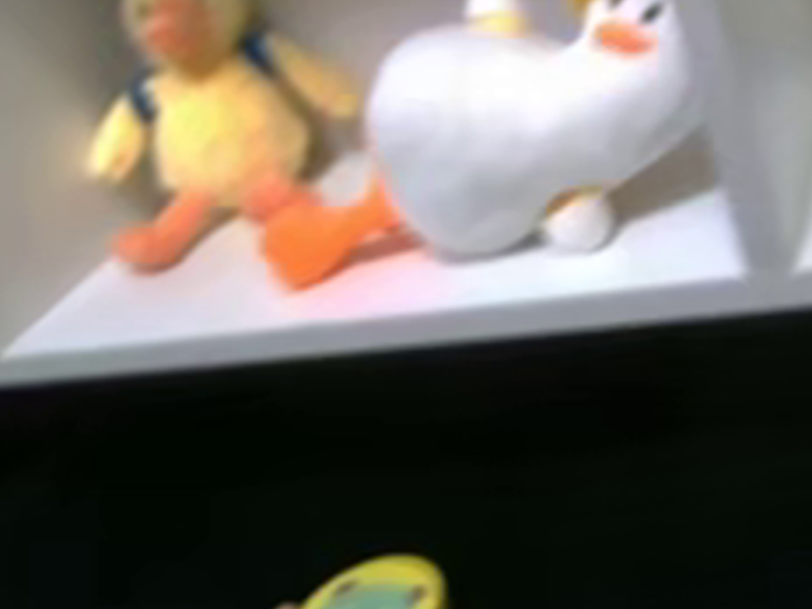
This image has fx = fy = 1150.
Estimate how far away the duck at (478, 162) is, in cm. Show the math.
Physical size ~ 7.5 cm
Opposite edges: (441, 30), (503, 249)
Size in the image = sqrt((503 - 441)**2 + (249 - 30)**2) = 228 px
Distance from the camera = focal length * physical size / size in the image = 1150 * 7.5 / 228 = 37.8 cm
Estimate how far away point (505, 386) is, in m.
0.474
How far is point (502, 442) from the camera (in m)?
0.440
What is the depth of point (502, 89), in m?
0.360
